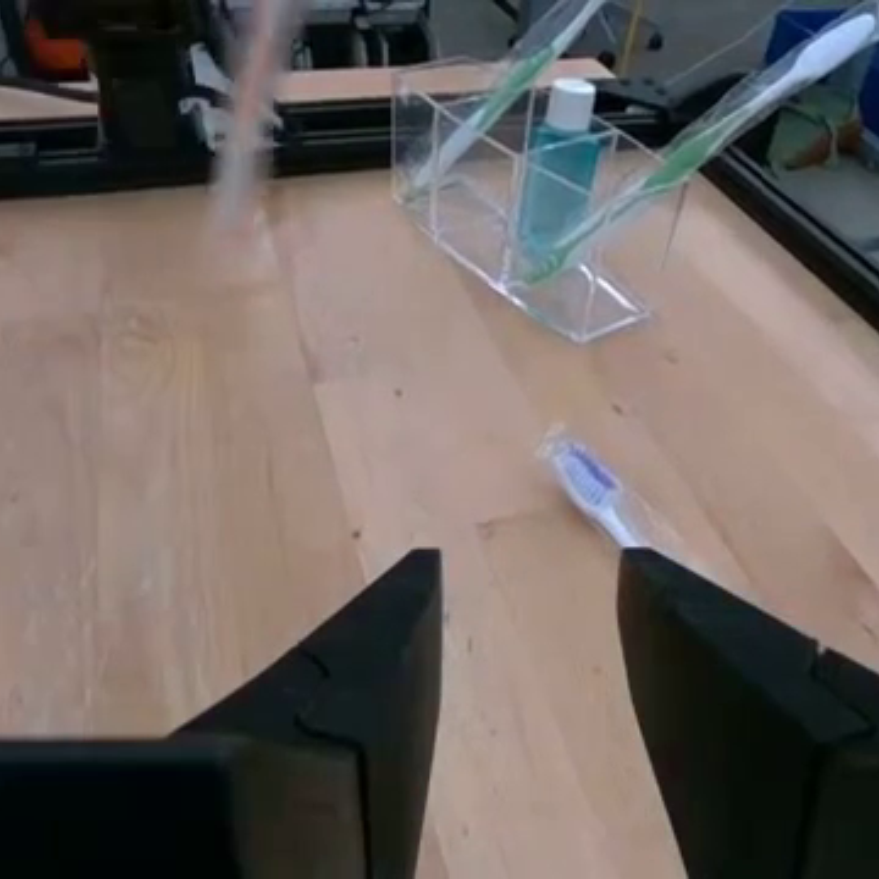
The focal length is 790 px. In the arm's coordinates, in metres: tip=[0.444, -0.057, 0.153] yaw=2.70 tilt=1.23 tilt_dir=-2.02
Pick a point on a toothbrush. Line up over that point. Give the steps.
Toothbrush: pixel (587, 479)
Going straight down, the gripper lands: below the picture
Gap right in the picture ≈ 0.045 m
Gap up in the picture ≈ 0.160 m
Picture right, in the arm's axes = (cos(yaw), sin(yaw)) = (cos(2.70), sin(2.70)) = (-0.904, 0.427)
Picture up, in the arm's axes = (-sin(yaw), cos(yaw)) = (-0.427, -0.904)
Move = gap right * picture right + gap up * picture up = 0.045 * (-0.904, 0.427) + 0.160 * (-0.427, -0.904) = (-0.109, -0.125) m
Goal = tip + move = (0.444, -0.057) + (-0.109, -0.125) = (0.335, -0.182) m
Length of the move = sqrt((-0.109)^2 + (-0.125)^2) = 0.166 m
Lined up already (within 0.02 m)? 0.166 >= 0.02, so no
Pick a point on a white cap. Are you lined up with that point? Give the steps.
White cap: pixel (572, 101)
Going straight down, the gripper lands: below the picture
Gap right in the picture ≈ 0.049 m
Gap up in the picture ≈ 0.345 m
Picture right, in the arm's axes = (cos(yaw), sin(yaw)) = (cos(2.70), sin(2.70)) = (-0.904, 0.427)
Picture up, in the arm's axes = (-sin(yaw), cos(yaw)) = (-0.427, -0.904)
Move = gap right * picture right + gap up * picture up = 0.049 * (-0.904, 0.427) + 0.345 * (-0.427, -0.904) = (-0.192, -0.291) m
Goal = tip + move = (0.444, -0.057) + (-0.192, -0.291) = (0.252, -0.348) m
Length of the move = sqrt((-0.192)^2 + (-0.291)^2) = 0.349 m
Lined up (within 0.02 m)? 0.349 >= 0.02, so no
